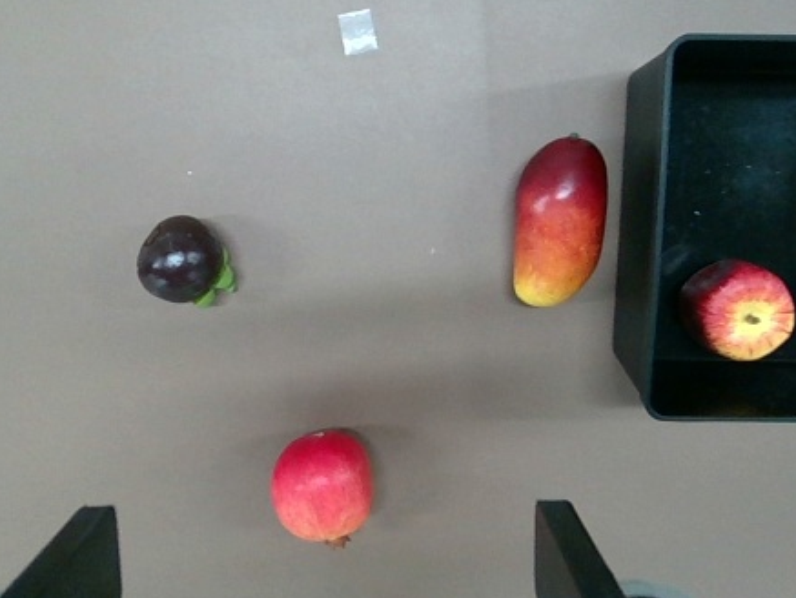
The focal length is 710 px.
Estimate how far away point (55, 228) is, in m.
0.54
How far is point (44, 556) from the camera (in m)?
0.13
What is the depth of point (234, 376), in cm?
55.6
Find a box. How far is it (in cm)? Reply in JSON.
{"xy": [740, 121], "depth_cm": 51.8}
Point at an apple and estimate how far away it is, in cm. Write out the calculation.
Position in the image: (736, 307)
Opposite edges: (737, 259), (737, 360)
Size in the image = 360 - 259 = 101 px
Actual size ≈ 6.8 cm
Distance from the camera = focal length * actual size / size in the image = 710 * 6.8 / 101 = 47.8 cm
